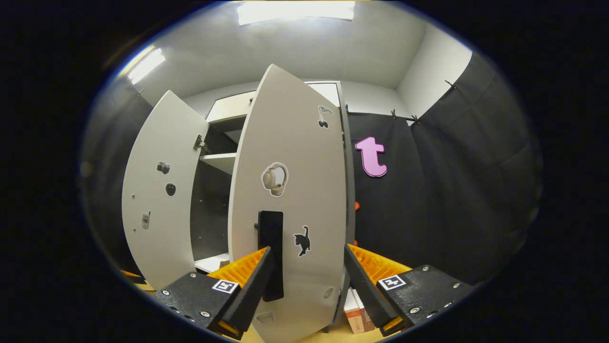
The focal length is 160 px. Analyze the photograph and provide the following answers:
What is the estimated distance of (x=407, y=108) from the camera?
4.558ft

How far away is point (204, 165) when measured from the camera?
48.7 cm

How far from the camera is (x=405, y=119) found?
0.894 meters

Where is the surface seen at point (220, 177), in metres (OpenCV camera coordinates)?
(-0.374, 0.011, 0.594)

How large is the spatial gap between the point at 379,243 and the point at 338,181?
0.630 metres

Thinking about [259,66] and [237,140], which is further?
[259,66]

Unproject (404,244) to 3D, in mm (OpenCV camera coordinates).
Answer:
(556, 438, 624)

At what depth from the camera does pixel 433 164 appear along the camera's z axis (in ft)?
2.156

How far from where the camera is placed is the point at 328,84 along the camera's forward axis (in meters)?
0.460

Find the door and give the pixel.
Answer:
[322, 267]

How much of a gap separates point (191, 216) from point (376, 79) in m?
2.477

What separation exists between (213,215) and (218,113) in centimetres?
47.0

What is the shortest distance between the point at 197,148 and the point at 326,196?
0.474m

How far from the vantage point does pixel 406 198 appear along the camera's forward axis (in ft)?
2.354

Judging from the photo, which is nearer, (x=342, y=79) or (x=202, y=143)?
(x=202, y=143)

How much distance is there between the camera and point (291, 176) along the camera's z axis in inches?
9.59

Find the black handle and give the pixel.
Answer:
(271, 255)

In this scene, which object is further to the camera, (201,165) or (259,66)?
(259,66)

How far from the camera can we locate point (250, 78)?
1.638 m
